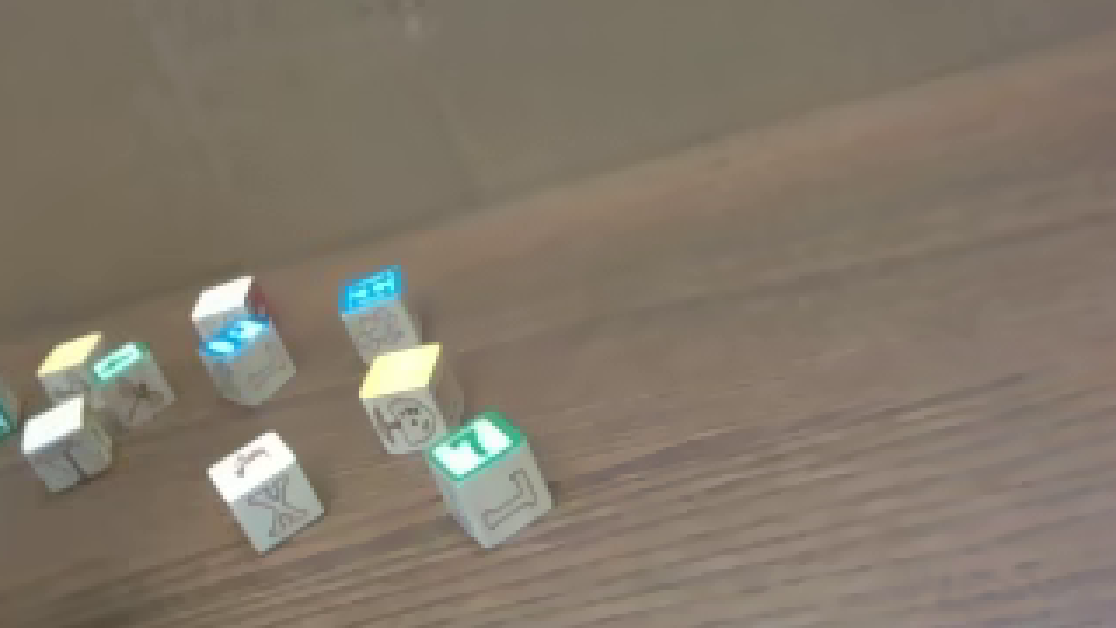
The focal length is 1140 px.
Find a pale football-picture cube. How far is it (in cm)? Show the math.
Position in the image: (259, 476)
Opposite edges: (241, 447), (291, 535)
Size in pixels = sqrt((291 - 241)^2 + (535 - 447)^2) = 101 px
True size ≈ 3.9 cm
Distance = focal length * true size / size in pixels = 1140 * 3.9 / 101 = 44.0 cm
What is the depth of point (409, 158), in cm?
64.9
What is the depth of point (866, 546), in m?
0.33
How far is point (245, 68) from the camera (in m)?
0.64
